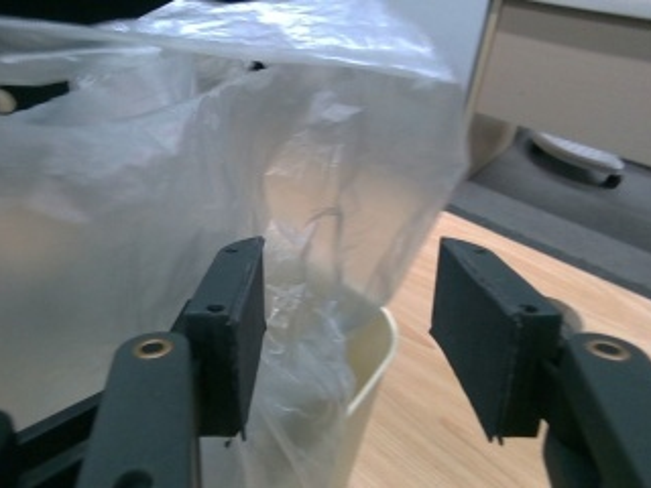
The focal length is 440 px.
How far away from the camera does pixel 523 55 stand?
1.320 meters

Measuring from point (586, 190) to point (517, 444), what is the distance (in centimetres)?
171.6

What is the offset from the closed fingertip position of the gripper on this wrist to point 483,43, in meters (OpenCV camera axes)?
(0.474, -0.618, 1.242)

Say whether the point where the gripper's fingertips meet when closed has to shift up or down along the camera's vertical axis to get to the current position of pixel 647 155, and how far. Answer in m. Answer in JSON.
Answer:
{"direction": "up", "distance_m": 0.254}

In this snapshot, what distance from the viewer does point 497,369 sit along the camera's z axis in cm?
7.3

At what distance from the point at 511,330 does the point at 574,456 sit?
0.060ft

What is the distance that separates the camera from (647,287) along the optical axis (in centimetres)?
132.6

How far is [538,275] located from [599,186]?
1.605 metres

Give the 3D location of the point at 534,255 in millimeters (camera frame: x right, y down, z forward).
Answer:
(214, 11, 460)

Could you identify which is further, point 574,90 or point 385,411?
point 574,90

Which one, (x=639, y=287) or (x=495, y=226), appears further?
(x=495, y=226)

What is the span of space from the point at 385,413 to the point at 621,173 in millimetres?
1826

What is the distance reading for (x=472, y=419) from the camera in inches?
12.22

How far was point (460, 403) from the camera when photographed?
1.050 ft

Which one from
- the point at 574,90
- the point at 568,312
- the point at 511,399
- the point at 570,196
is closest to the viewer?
the point at 511,399

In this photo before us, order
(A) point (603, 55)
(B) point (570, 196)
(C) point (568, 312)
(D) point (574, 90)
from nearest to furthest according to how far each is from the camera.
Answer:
(C) point (568, 312) → (A) point (603, 55) → (D) point (574, 90) → (B) point (570, 196)

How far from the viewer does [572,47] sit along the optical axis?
48.47 inches

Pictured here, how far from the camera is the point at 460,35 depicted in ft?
4.530

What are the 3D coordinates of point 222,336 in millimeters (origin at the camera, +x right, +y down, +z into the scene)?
(-16, 14, 68)

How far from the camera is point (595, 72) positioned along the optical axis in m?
1.227

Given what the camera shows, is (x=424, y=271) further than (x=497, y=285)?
Yes

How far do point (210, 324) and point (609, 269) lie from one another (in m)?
1.591

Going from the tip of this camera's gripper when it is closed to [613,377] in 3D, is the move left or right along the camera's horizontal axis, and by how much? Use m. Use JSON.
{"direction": "right", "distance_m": 0.032}

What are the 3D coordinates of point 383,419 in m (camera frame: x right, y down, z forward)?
(0.040, 0.122, 0.306)

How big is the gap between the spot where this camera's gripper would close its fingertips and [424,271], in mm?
329

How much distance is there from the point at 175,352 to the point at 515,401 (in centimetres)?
5.4

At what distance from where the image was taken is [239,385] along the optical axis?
7.1 centimetres
